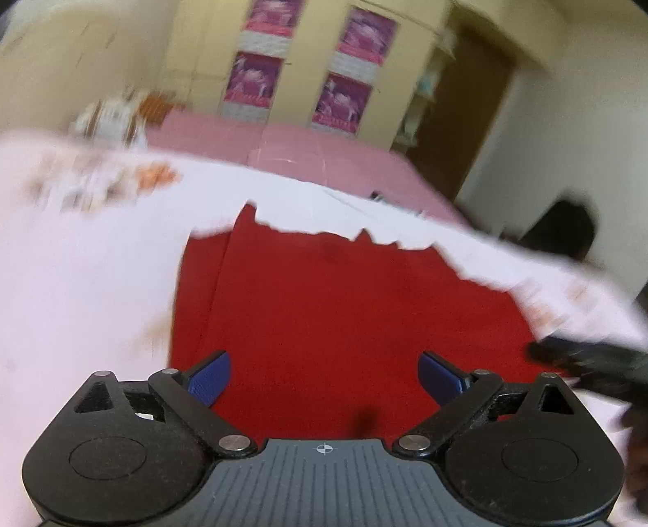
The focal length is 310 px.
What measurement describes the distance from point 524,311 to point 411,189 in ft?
3.816

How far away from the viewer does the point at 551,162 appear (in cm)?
211.5

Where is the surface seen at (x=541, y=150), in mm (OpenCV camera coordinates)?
(2045, -1111, 2227)

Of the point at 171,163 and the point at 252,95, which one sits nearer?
the point at 171,163

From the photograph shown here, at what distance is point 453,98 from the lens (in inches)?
104.10

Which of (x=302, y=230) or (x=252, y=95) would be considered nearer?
(x=302, y=230)

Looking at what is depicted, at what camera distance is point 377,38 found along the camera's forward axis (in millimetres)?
1929

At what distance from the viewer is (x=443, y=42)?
2.258m

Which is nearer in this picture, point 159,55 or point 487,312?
point 487,312

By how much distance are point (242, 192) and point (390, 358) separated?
245 millimetres

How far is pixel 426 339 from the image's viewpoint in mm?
237

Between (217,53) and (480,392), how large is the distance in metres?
2.617

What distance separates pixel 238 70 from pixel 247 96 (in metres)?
0.236

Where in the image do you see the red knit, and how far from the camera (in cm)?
[345, 309], 24.0 cm

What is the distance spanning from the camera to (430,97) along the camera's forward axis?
8.478 ft

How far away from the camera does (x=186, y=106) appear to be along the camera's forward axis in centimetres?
209.1

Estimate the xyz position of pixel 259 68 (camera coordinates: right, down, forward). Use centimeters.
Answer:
(-49.7, -153.0, 201.1)

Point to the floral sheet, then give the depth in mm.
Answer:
(79, 292), 160 mm

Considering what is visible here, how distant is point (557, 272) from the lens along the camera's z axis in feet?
1.719
